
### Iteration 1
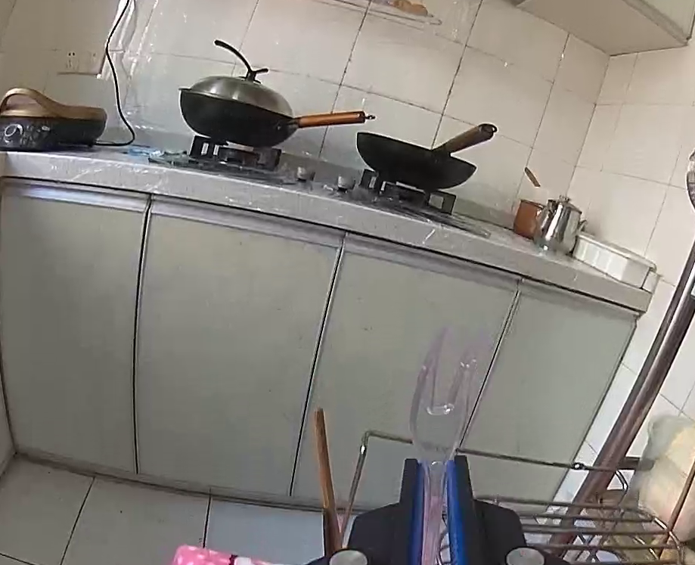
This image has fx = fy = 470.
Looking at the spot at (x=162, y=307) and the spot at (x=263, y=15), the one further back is the spot at (x=263, y=15).

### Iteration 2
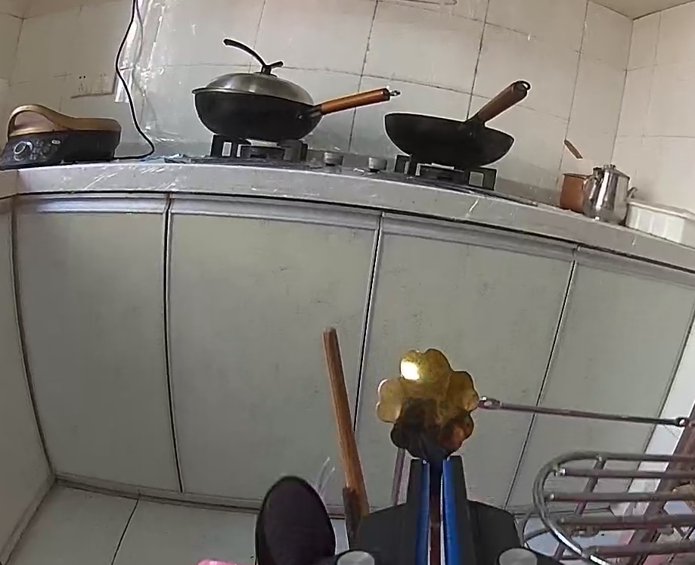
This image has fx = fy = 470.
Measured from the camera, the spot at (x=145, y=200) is 813mm away.
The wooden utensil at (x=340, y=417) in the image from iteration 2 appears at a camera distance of 161mm.
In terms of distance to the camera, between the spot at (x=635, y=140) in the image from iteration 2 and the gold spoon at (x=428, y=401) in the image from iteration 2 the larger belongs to the spot at (x=635, y=140) in the image from iteration 2.
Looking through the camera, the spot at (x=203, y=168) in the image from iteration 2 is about 796mm away.
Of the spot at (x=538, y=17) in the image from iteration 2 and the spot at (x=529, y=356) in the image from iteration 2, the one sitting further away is the spot at (x=538, y=17) in the image from iteration 2.
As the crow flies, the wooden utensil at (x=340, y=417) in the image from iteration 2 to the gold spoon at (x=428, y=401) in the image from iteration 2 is 49mm.
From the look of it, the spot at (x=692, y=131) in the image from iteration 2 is 947mm from the camera.
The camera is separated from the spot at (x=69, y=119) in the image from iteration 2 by 831mm.
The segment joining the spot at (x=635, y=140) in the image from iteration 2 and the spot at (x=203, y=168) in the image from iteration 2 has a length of 1234mm.
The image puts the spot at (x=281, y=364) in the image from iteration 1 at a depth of 974mm.
